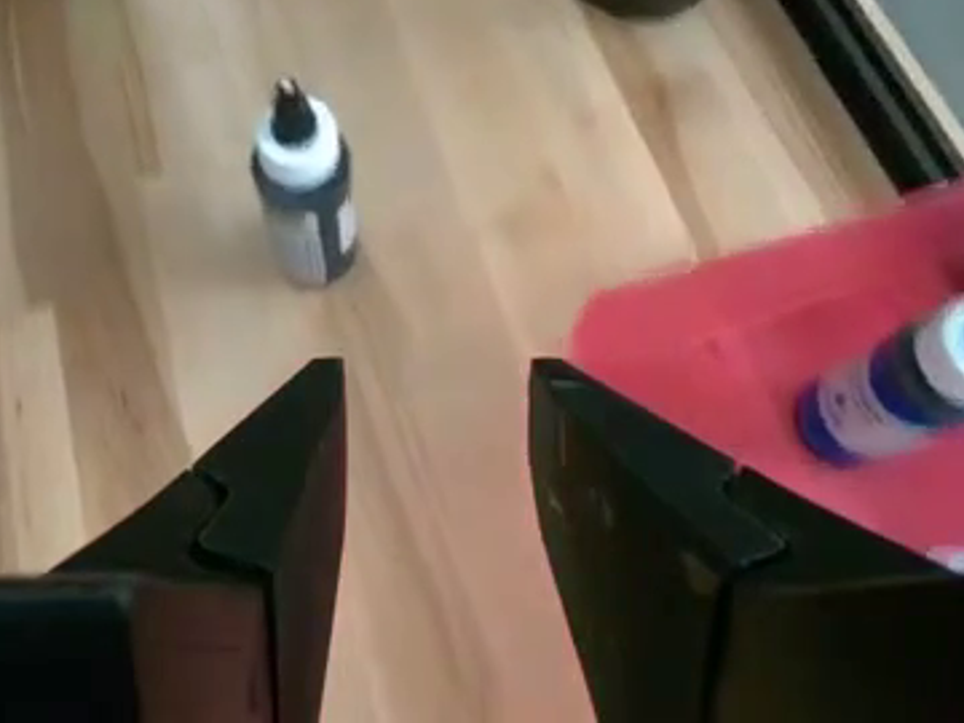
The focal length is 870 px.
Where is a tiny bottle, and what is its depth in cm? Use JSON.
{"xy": [303, 172], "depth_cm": 28.3}
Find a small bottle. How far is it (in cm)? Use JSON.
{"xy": [951, 370], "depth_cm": 24.8}
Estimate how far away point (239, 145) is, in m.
0.39
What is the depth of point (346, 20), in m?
0.42
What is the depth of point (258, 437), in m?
0.08
